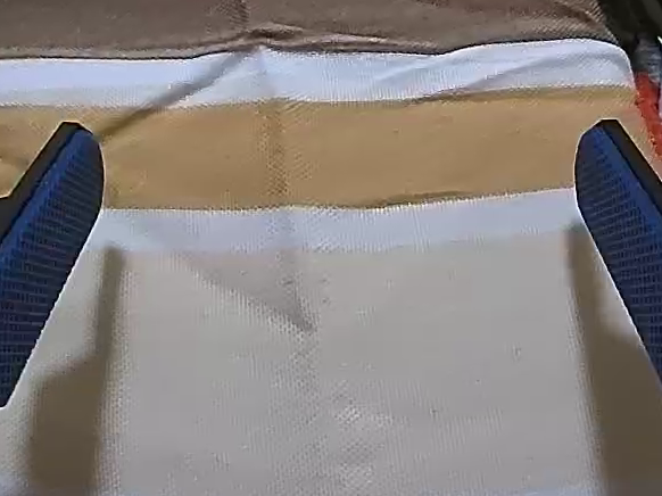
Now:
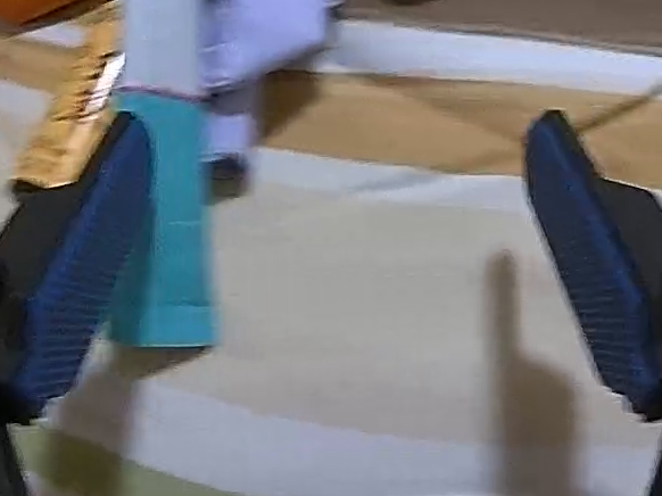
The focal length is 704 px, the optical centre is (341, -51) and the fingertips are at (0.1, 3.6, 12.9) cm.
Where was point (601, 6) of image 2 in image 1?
[128, 10]
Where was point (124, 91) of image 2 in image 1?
out of view
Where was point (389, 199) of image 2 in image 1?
out of view
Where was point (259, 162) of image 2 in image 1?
out of view
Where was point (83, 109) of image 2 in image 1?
out of view
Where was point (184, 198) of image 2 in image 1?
out of view
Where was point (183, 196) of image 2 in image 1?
out of view
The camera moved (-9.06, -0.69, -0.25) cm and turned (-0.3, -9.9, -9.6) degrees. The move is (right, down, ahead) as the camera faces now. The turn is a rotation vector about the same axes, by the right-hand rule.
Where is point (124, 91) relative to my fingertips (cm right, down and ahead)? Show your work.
In image 1: out of view, so can't triangulate
Estimated depth ≈ 12.9 cm
Right of the camera ≈ -4.2 cm
Down from the camera ≈ 2.7 cm
Offset = (right, down, depth) - fingertips = (-4.2, 2.7, 12.9) - (0.1, 3.6, 12.9) = (-4.3, -0.9, 0.0) cm
Would closing now pinch that exact spot? maybe
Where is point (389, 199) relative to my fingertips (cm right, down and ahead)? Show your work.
In image 1: out of view, so can't triangulate
Estimated depth ≈ 13.9 cm
Right of the camera ≈ 1.0 cm
Down from the camera ≈ 5.2 cm
Offset = (right, down, depth) - fingertips = (1.0, 5.2, 13.9) - (0.1, 3.6, 12.9) = (0.9, 1.6, 1.0) cm
Would closing now pinch that exact spot? maybe
